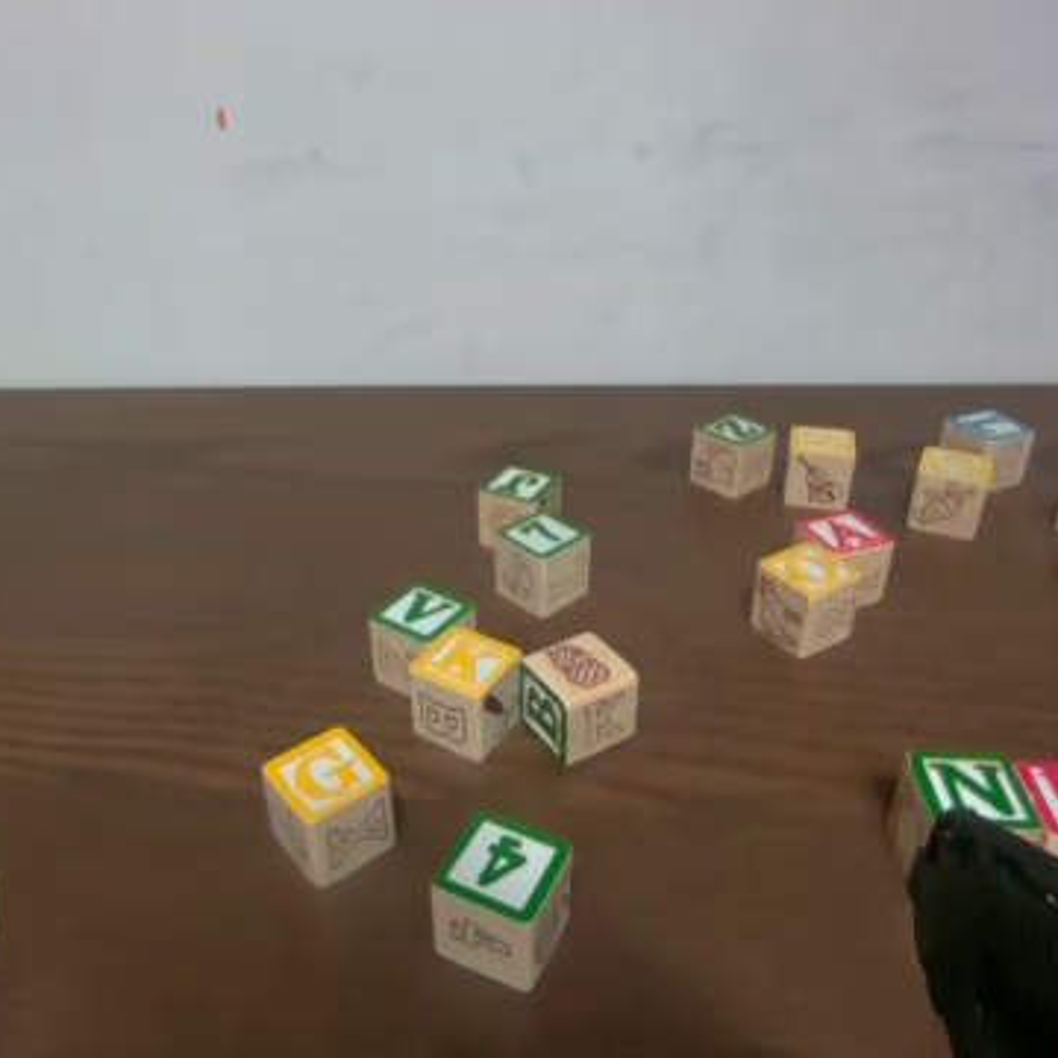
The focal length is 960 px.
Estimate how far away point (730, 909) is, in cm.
27.9
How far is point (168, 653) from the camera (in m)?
0.396
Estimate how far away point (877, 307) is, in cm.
57.3
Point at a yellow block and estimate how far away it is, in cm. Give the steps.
Location: (324, 774)
Endpoints: (284, 795), (366, 750)
Size in pixels = √((366 - 284)² + (795 - 750)²) = 94 px
Real size ≈ 2.9 cm
Depth = focal length · real size / size in pixels = 960 · 2.9 / 94 = 29.6 cm
